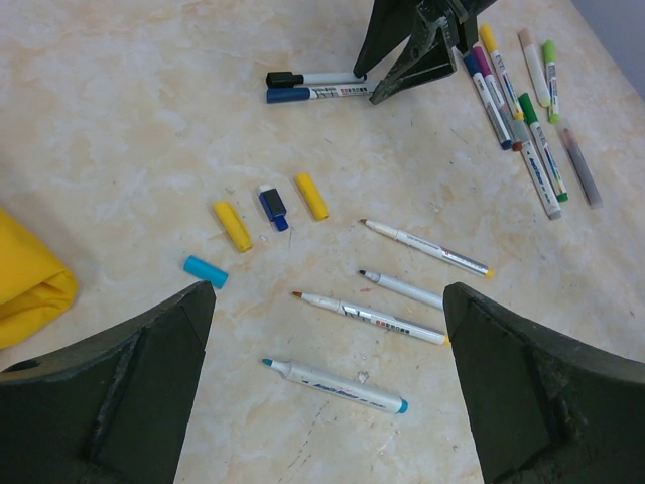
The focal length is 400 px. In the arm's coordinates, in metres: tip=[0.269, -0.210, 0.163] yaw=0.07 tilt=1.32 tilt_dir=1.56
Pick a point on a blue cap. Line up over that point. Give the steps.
Blue cap: at (196, 266)
Where the gripper would land: (269, 355)
Error right in the picture ≈ -0.057 m
Error up in the picture ≈ 0.055 m
Picture right, in the arm's axes = (cos(yaw), sin(yaw)) = (cos(0.07), sin(0.07)) = (0.998, 0.070)
Picture up, in the arm's axes = (-sin(yaw), cos(yaw)) = (-0.070, 0.998)
Move = error right × picture right + error up × picture up = -0.057 × (0.998, 0.070) + 0.055 × (-0.070, 0.998) = (-0.061, 0.051) m
Goal = tip + move = (0.269, -0.210) + (-0.061, 0.051) = (0.208, -0.159) m
Distance to move = √((-0.061)² + 0.051²) = 0.080 m
Already lined up (within 0.02 m)? 0.080 ≥ 0.02, so no
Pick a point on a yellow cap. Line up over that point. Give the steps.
Yellow cap: at (227, 214)
Where the gripper would land: (269, 355)
Error right in the picture ≈ -0.041 m
Error up in the picture ≈ 0.098 m
Picture right, in the arm's axes = (cos(yaw), sin(yaw)) = (cos(0.07), sin(0.07)) = (0.998, 0.070)
Picture up, in the arm's axes = (-sin(yaw), cos(yaw)) = (-0.070, 0.998)
Move = error right × picture right + error up × picture up = -0.041 × (0.998, 0.070) + 0.098 × (-0.070, 0.998) = (-0.048, 0.095) m
Goal = tip + move = (0.269, -0.210) + (-0.048, 0.095) = (0.221, -0.115) m
Distance to move = √((-0.048)² + 0.095²) = 0.106 m
Already lined up (within 0.02 m)? 0.106 ≥ 0.02, so no
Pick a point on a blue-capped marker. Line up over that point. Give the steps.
Blue-capped marker: at (269, 197)
Where the gripper would land: (269, 355)
Error right in the picture ≈ -0.011 m
Error up in the picture ≈ 0.117 m
Picture right, in the arm's axes = (cos(yaw), sin(yaw)) = (cos(0.07), sin(0.07)) = (0.998, 0.070)
Picture up, in the arm's axes = (-sin(yaw), cos(yaw)) = (-0.070, 0.998)
Move = error right × picture right + error up × picture up = -0.011 × (0.998, 0.070) + 0.117 × (-0.070, 0.998) = (-0.019, 0.116) m
Goal = tip + move = (0.269, -0.210) + (-0.019, 0.116) = (0.250, -0.094) m
Distance to move = √((-0.019)² + 0.116²) = 0.118 m
Already lined up (within 0.02 m)? 0.118 ≥ 0.02, so no
